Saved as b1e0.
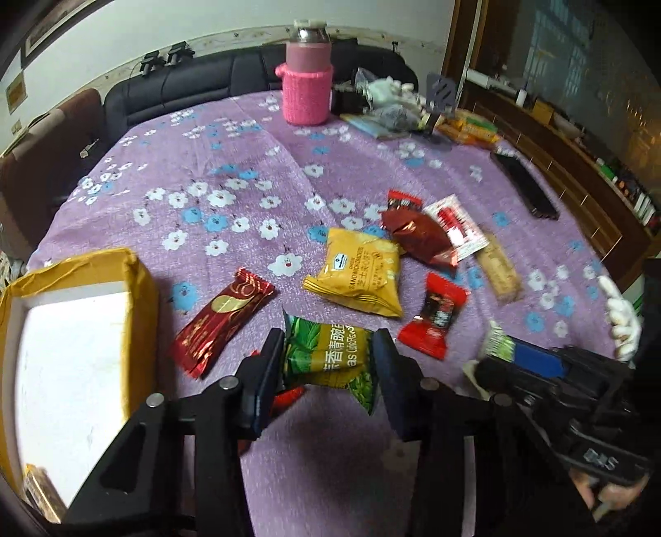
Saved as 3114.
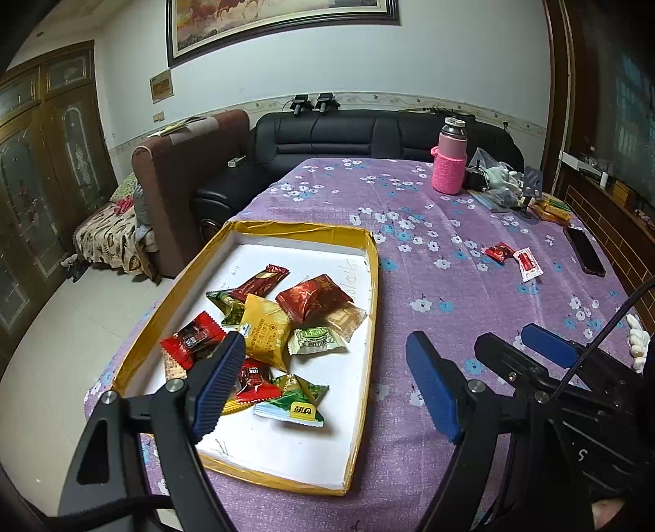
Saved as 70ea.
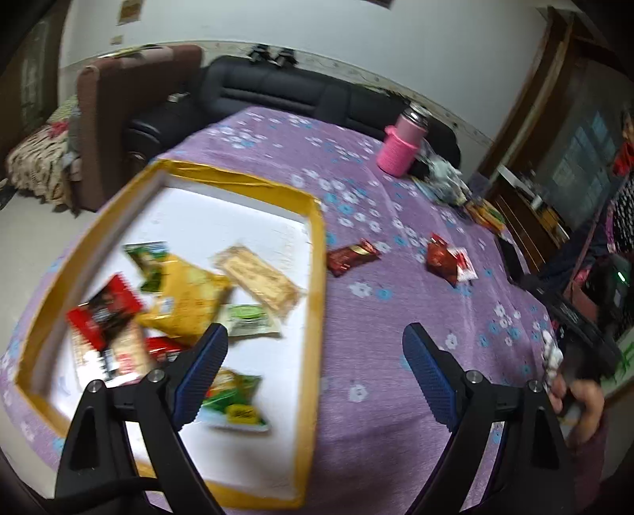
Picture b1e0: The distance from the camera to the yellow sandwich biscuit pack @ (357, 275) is 0.155 metres.
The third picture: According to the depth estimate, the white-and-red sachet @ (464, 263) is 0.363 metres from the camera.
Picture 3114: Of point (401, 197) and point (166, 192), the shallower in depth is point (401, 197).
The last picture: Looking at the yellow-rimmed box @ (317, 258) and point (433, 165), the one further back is point (433, 165).
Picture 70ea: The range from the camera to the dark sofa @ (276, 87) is 1.153 metres.
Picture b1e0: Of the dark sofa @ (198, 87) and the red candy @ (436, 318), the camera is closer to the red candy.
